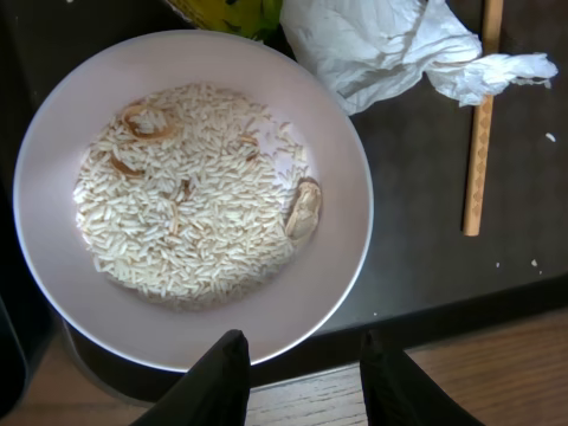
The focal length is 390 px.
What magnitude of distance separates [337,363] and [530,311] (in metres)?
0.107

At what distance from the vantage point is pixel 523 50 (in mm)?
176

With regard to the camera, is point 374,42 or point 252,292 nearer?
point 374,42

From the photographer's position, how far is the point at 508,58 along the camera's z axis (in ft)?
0.493

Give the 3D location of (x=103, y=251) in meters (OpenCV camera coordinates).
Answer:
(-0.071, 0.015, 0.154)

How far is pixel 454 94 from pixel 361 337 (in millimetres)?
127

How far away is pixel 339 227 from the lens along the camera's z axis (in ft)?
0.527

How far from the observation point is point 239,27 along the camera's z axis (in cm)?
15.3

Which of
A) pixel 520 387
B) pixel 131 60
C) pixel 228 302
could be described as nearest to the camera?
pixel 131 60

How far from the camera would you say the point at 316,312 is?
151 mm

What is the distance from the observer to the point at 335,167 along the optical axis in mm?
158

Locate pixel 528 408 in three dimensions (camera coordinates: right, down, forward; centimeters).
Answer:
(15.2, 12.2, 23.0)

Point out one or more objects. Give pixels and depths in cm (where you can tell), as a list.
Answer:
- crumpled white tissue (380, 47): 15.1 cm
- bowl (192, 188): 16.3 cm
- yellow-green wrapper (226, 12)
- brown tray (511, 284): 20.4 cm

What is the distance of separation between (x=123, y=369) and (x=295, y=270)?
97 mm

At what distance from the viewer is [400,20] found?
14.5 cm

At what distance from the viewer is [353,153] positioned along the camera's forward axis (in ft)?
0.450

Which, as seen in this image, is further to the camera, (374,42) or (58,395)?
(58,395)
